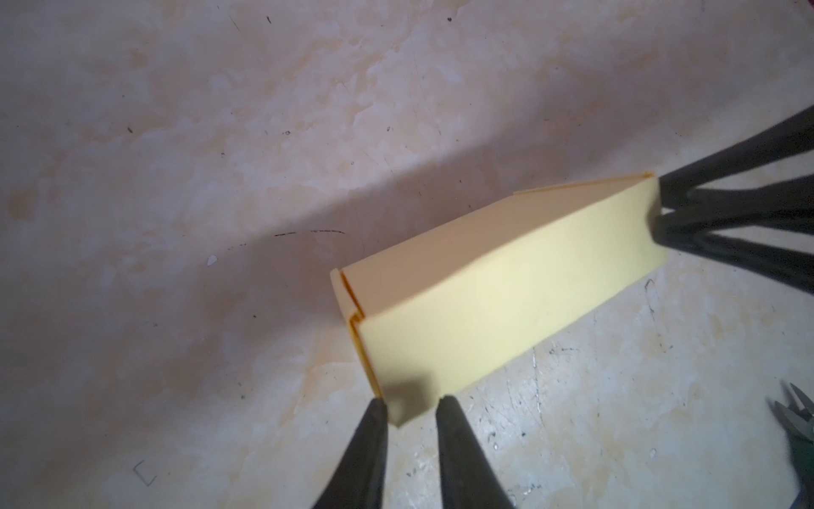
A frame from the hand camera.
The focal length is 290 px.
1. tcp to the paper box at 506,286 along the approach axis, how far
30 mm
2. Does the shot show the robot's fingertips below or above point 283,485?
Above
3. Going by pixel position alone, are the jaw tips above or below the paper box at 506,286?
Below
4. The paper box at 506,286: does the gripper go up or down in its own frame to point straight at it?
Up
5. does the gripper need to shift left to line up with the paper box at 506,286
No
